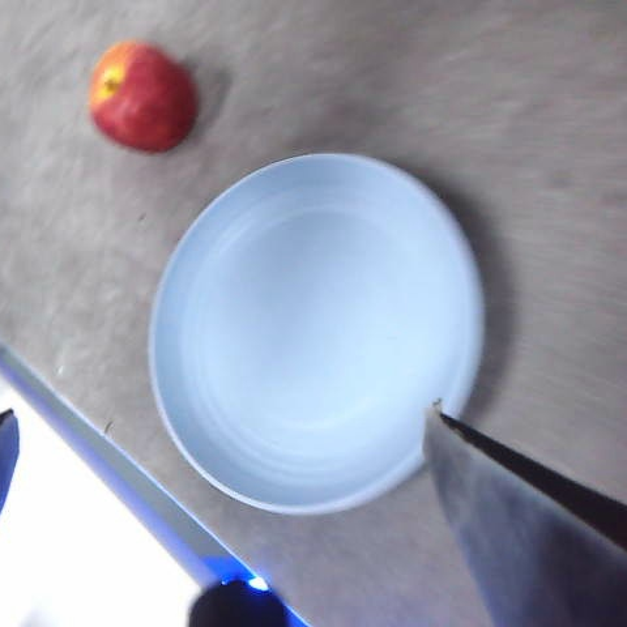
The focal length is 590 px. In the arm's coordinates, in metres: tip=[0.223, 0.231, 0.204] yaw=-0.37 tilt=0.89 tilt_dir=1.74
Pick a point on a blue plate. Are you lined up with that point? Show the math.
Blue plate: pixel (319, 310)
Spot straight below the gripper: (436, 487)
Error right in the picture ≈ -0.052 m
Error up in the picture ≈ 0.098 m
Picture right, in the arm's axes = (cos(yaw), sin(yaw)) = (cos(-0.37), sin(-0.37)) = (0.932, -0.362)
Picture up, in the arm's axes = (-sin(yaw), cos(yaw)) = (0.362, 0.932)
Move = error right × picture right + error up × picture up = -0.052 × (0.932, -0.362) + 0.098 × (0.362, 0.932) = (-0.013, 0.110) m
Target = tip + move = (0.223, 0.231) + (-0.013, 0.110) = (0.210, 0.341) m
Distance to move = √((-0.013)² + 0.110²) = 0.111 m
Lined up (within 0.02 m)? 0.111 ≥ 0.02, so no
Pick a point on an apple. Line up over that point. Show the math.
Apple: pixel (143, 92)
Spot straight below the gripper: (436, 487)
Error right in the picture ≈ -0.146 m
Error up in the picture ≈ 0.252 m
Picture right, in the arm's axes = (cos(yaw), sin(yaw)) = (cos(-0.37), sin(-0.37)) = (0.932, -0.362)
Picture up, in the arm's axes = (-sin(yaw), cos(yaw)) = (0.362, 0.932)
Move = error right × picture right + error up × picture up = -0.146 × (0.932, -0.362) + 0.252 × (0.362, 0.932) = (-0.045, 0.288) m
Target = tip + move = (0.223, 0.231) + (-0.045, 0.288) = (0.178, 0.519) m
Distance to move = √((-0.045)² + 0.288²) = 0.291 m
Lined up to begin with (within 0.02 m)? 0.291 ≥ 0.02, so no
